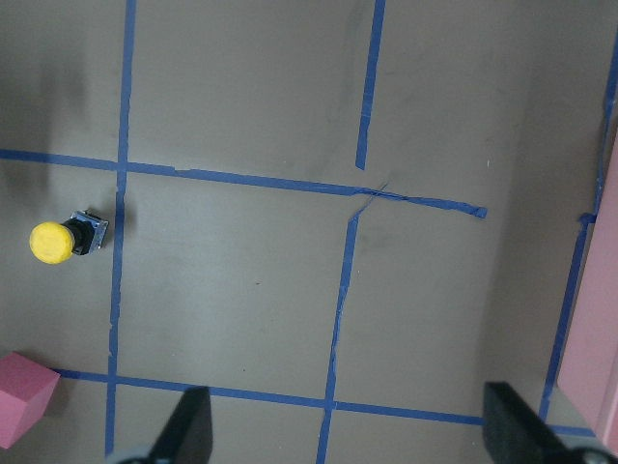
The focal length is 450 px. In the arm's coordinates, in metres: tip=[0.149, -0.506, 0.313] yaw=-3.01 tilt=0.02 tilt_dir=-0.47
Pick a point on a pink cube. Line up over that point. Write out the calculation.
Pink cube: pixel (26, 382)
Where the gripper would land: (329, 260)
Gap right in the picture ~ -0.319 m
Gap up in the picture ~ -0.120 m
Picture right, in the arm's axes = (cos(yaw), sin(yaw)) = (cos(-3.01), sin(-3.01)) = (-0.991, -0.131)
Picture up, in the arm's axes = (-sin(yaw), cos(yaw)) = (0.131, -0.991)
Move = gap right * picture right + gap up * picture up = -0.319 * (-0.991, -0.131) + (-0.120) * (0.131, -0.991) = (0.300, 0.161) m
Target = tip + move = (0.149, -0.506) + (0.300, 0.161) = (0.449, -0.345) m
Distance to move = sqrt(0.300**2 + 0.161**2) = 0.340 m
Lined up before the move (within 0.02 m)? 0.340 >= 0.02, so no
